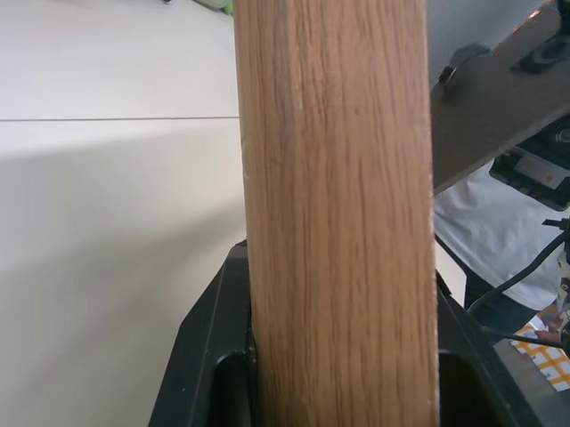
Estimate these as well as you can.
Query: Distance of point <276, 138> from camera < 10 centimetres?
a. No
b. Yes
Result: b
Query: Give me the range from the camera to point <458, 312>.
a. 4.2 centimetres
b. 7.3 centimetres
Result: b
Query: What's the camera's distance to point <371, 243>?
a. 2.8 centimetres
b. 5.7 centimetres
c. 4.0 centimetres
d. 8.1 centimetres
Result: b
Query: What distance separates point <254, 216> from the camera?
a. 3.1 centimetres
b. 6.2 centimetres
c. 12.4 centimetres
d. 1.6 centimetres
Result: b
Query: Tell me how far it is between point <282, 293> and point <249, 409>.
a. 2.3 centimetres
b. 1.2 centimetres
Result: a
